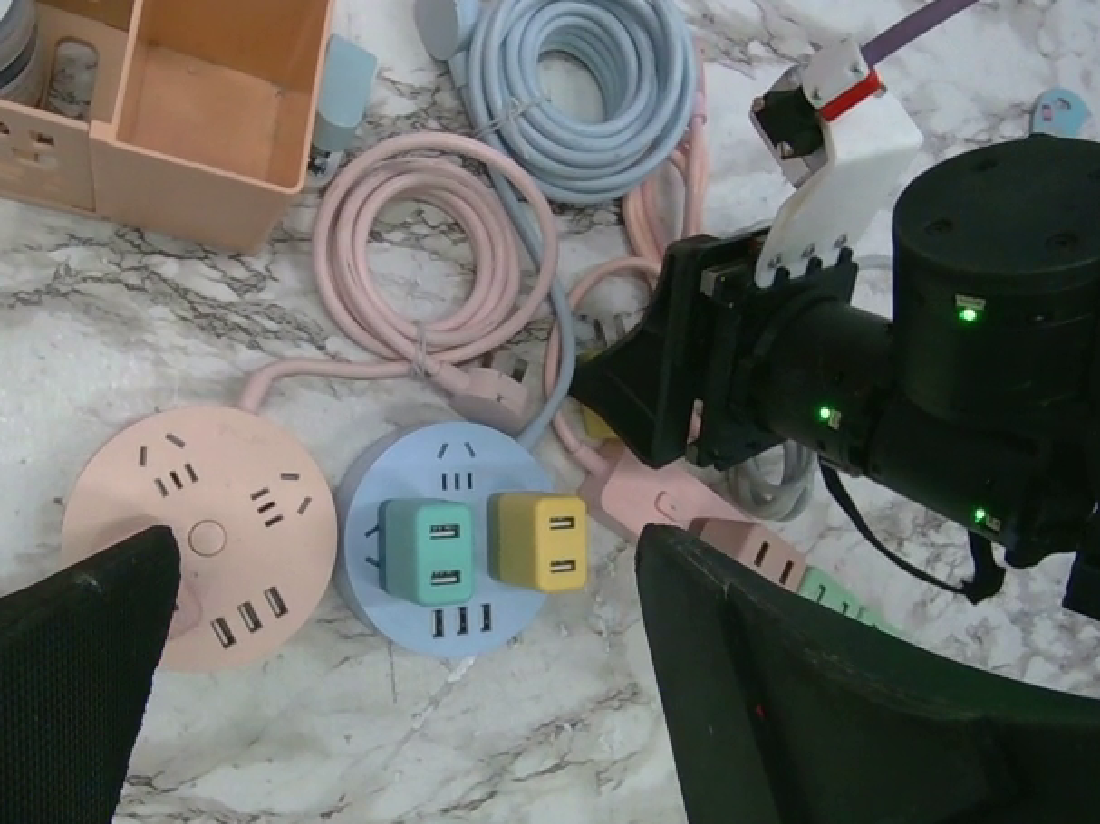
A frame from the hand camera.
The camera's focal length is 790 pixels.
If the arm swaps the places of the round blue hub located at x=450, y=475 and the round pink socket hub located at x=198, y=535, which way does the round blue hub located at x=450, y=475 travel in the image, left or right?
left
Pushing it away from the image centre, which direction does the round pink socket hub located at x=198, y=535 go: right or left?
left
